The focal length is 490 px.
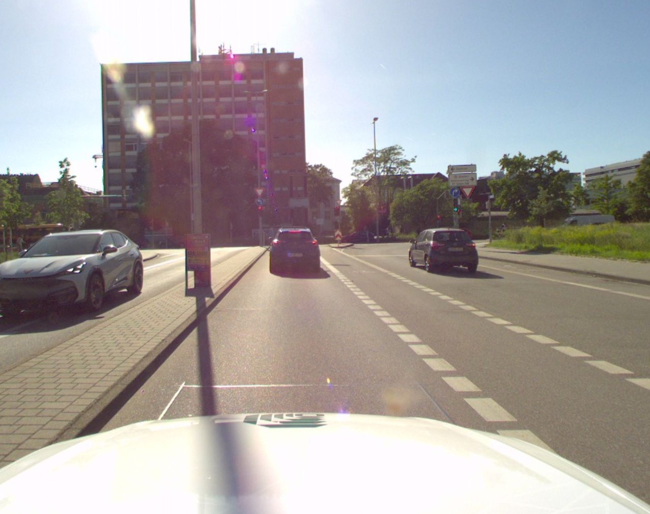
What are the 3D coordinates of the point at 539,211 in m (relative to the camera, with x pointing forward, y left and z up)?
(63.17, -25.88, 5.67)

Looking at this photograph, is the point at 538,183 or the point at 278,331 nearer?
the point at 278,331

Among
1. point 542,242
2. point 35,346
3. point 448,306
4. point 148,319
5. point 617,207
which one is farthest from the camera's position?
point 617,207

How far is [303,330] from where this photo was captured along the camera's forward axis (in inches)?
297

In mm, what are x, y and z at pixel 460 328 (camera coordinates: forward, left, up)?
(7847, -2004, -1055)

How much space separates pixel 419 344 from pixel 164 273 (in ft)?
42.7

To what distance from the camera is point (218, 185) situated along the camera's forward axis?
73866mm

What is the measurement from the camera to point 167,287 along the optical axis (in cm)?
1288

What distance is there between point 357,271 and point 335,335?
34.9 feet

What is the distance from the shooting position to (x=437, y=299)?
435 inches

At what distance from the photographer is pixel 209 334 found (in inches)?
281

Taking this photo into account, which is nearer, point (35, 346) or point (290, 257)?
point (35, 346)

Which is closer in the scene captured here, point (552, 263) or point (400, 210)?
point (552, 263)

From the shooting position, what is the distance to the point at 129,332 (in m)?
6.56

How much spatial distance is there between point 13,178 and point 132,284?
2563cm

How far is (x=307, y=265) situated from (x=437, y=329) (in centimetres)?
982

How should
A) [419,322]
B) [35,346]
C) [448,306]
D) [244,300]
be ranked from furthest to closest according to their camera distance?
[244,300] > [448,306] > [419,322] > [35,346]

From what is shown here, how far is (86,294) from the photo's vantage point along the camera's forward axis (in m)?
8.95

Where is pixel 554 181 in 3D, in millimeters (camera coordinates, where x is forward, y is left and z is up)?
(70457, -30812, 10437)

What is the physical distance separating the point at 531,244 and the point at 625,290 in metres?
16.2

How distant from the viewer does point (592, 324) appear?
8309 mm

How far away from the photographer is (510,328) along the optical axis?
7940 mm

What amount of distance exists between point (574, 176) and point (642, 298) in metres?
65.4
